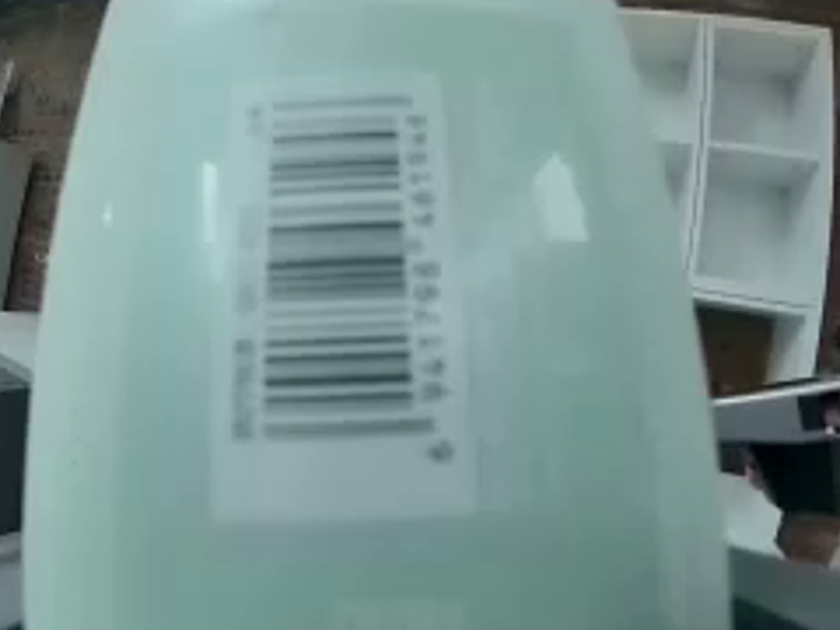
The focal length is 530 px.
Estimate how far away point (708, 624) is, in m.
0.06
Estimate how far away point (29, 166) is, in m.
2.28
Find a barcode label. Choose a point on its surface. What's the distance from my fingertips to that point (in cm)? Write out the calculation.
Where the fingertips would meet: pixel (434, 519), depth ≈ 11.0 cm
Barcode label: pixel (341, 418), depth ≈ 7.0 cm
Forward = object depth - fingertip depth = 7.0 - 11.0 = -4.0 cm
Right of the fingertips ≈ -1.6 cm
Down from the fingertips ≈ -3.4 cm
Distance = √(forward² + right² + down²) = √((-4.0)² + (-1.6)² + (-3.4)²) = 5.5 cm
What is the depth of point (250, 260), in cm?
7.7
